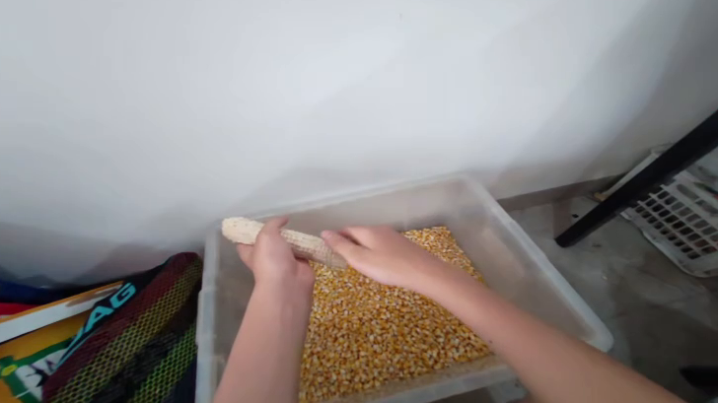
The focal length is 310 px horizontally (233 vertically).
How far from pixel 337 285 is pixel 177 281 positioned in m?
0.29

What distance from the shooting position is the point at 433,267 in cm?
29.6

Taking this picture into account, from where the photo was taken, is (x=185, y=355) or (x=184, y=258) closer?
(x=185, y=355)

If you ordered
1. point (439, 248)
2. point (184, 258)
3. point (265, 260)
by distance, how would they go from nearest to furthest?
point (265, 260), point (184, 258), point (439, 248)

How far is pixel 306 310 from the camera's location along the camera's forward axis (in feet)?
1.00

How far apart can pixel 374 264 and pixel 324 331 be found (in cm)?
39.3

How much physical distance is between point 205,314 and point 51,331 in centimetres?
22.0

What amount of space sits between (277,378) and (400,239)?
18.1 centimetres

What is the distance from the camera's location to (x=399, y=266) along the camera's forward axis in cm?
30.4

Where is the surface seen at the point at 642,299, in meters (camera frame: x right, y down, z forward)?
(0.630, 0.286, 0.730)

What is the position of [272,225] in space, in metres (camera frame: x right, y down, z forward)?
(-0.099, 0.035, 0.362)

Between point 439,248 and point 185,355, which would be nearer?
point 185,355

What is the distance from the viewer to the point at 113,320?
1.587ft

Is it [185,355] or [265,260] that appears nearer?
[265,260]

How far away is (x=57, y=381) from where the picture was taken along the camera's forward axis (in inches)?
17.03

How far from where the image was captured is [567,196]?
0.86m

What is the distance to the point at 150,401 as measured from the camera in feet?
1.50

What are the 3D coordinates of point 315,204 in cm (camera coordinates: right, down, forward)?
(-7.5, 0.4, 55.1)

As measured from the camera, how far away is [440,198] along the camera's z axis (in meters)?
0.66

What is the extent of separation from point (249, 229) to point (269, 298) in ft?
0.38

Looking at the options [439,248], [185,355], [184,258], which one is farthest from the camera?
[439,248]

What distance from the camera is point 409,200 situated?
2.095 ft

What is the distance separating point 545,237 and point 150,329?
2.860ft
